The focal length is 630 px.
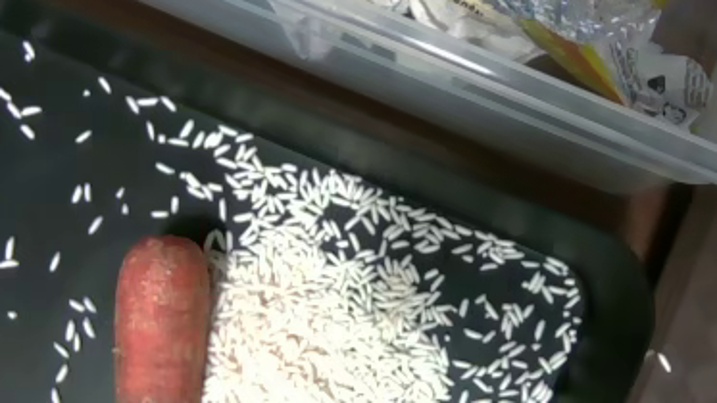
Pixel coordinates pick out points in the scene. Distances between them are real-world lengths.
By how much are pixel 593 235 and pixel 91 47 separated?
0.183 metres

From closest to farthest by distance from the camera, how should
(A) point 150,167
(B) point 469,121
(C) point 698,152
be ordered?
(C) point 698,152, (B) point 469,121, (A) point 150,167

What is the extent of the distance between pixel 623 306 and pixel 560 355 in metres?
0.028

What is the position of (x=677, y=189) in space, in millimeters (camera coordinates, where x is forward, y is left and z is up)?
(204, -111, 5)

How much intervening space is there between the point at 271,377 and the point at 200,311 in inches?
1.25

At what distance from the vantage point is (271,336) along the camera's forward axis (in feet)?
0.690

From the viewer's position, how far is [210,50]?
0.228 metres

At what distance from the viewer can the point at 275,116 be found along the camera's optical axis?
0.221m

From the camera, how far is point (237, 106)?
0.224 m

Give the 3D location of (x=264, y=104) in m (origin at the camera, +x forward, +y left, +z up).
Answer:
(0.221, 0.031, 0.032)

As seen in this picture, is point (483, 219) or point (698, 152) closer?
point (698, 152)

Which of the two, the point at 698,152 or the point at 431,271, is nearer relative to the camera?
the point at 698,152

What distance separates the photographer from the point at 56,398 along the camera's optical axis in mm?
221

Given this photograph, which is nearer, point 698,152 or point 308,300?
point 698,152

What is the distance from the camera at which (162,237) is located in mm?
204

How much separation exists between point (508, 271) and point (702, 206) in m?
0.072

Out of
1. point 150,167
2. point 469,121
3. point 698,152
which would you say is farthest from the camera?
point 150,167

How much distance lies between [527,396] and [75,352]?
0.153 meters

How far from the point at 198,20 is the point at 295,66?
3.4cm

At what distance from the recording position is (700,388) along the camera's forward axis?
7.69 inches

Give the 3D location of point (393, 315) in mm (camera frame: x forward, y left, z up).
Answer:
(210, -12, -39)

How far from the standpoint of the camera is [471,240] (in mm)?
210

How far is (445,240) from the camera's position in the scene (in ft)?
0.694
